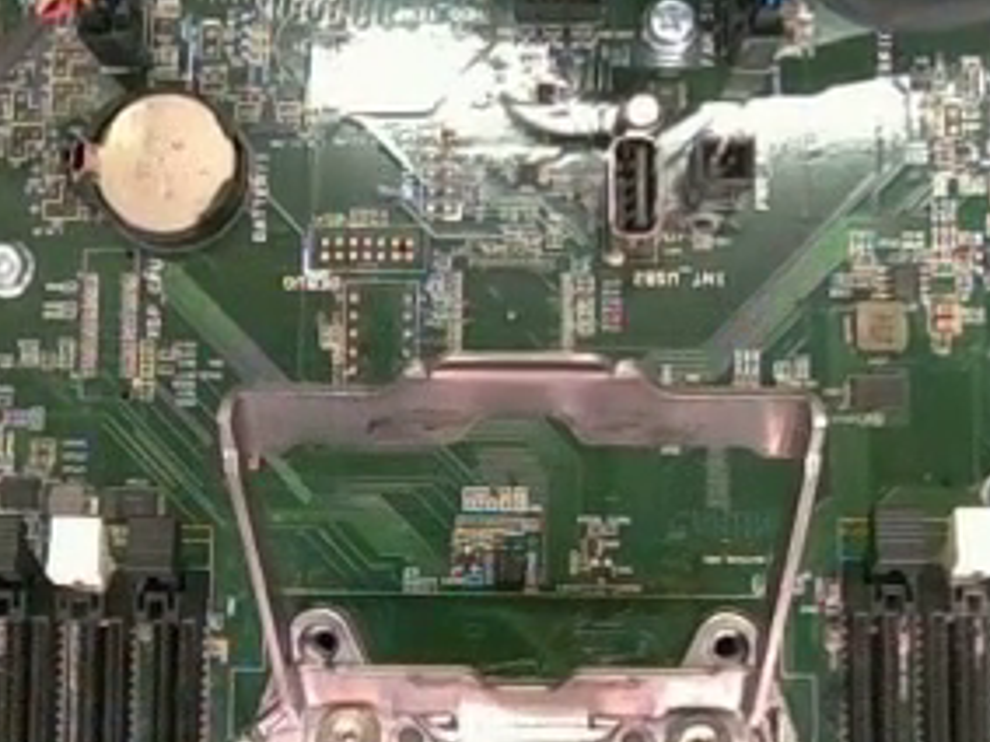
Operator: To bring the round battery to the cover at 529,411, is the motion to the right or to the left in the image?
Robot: right
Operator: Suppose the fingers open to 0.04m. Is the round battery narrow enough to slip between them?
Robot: Yes
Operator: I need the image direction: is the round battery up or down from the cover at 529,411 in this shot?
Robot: up
